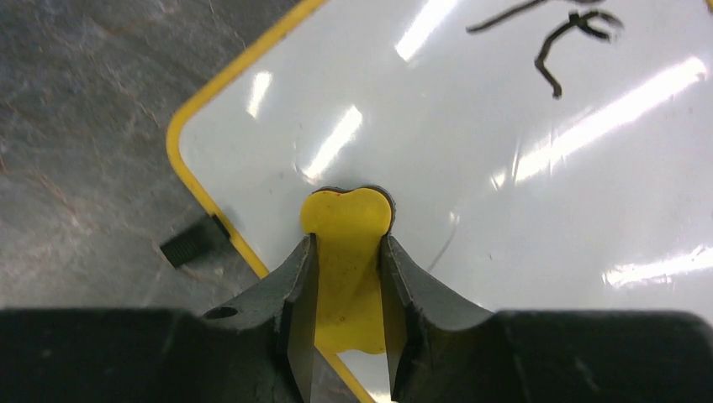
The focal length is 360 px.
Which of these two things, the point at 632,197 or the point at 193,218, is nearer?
the point at 632,197

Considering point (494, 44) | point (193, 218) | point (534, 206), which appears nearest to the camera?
point (494, 44)

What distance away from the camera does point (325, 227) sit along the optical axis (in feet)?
0.467

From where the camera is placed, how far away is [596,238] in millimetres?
164

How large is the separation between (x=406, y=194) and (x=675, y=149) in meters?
0.109

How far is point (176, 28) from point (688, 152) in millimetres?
249

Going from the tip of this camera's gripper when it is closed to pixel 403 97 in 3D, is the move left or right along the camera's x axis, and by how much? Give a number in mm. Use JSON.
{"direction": "right", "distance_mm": 21}

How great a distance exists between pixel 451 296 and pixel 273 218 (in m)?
0.098

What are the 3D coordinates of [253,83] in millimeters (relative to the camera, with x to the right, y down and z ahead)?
(-41, -49, 148)

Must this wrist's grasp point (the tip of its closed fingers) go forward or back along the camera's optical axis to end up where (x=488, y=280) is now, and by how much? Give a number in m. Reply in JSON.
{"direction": "forward", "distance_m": 0.029}

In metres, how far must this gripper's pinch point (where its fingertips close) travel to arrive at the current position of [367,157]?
0.037

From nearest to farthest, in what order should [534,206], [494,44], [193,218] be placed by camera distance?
[494,44] → [534,206] → [193,218]

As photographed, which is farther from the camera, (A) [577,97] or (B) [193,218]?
(B) [193,218]

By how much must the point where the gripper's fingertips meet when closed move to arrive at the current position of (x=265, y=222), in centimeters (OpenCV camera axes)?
(-3.8, -0.8, 1.4)

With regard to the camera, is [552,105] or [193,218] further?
[193,218]

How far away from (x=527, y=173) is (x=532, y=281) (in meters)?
0.057

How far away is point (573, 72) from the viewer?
0.139 metres

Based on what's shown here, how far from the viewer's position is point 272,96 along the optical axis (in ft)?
0.489

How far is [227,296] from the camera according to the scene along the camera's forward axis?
0.182 m

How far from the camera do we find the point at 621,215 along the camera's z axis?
0.159m

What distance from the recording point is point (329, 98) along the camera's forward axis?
0.147 meters

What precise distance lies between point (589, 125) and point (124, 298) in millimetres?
213

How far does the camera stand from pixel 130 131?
6.96 inches

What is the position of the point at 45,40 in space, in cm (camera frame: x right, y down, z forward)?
(-14.4, -7.6, 16.8)

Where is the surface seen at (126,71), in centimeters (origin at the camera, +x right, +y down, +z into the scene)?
(-11.5, -6.6, 18.1)

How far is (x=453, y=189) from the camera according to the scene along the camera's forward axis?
6.29 inches

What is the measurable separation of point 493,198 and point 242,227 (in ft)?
0.369
